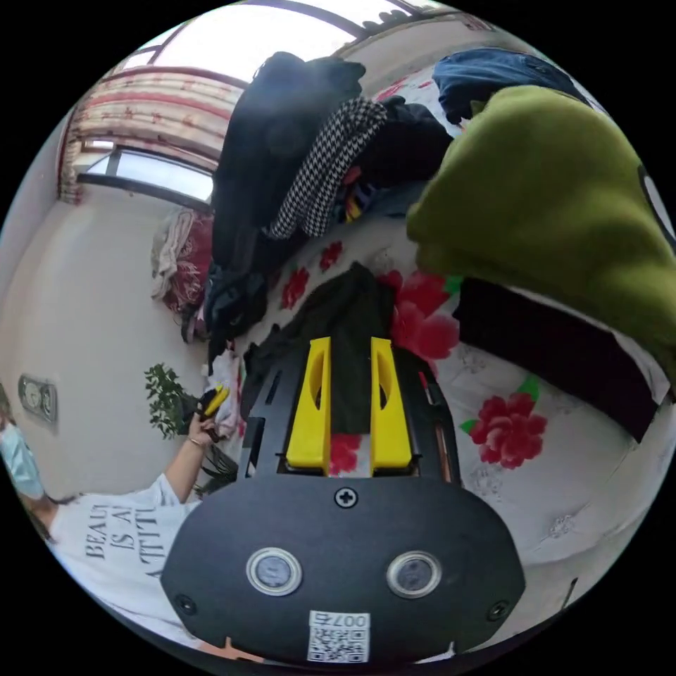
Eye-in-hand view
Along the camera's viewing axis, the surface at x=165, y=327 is 1.239 metres out.
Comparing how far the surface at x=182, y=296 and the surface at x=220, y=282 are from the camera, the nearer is the surface at x=220, y=282.
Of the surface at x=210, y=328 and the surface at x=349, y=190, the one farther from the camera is the surface at x=210, y=328.
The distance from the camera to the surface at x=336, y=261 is 0.453 metres.
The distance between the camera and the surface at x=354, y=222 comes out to 0.436 metres.
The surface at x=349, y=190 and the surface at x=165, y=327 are 1.713 metres apart.
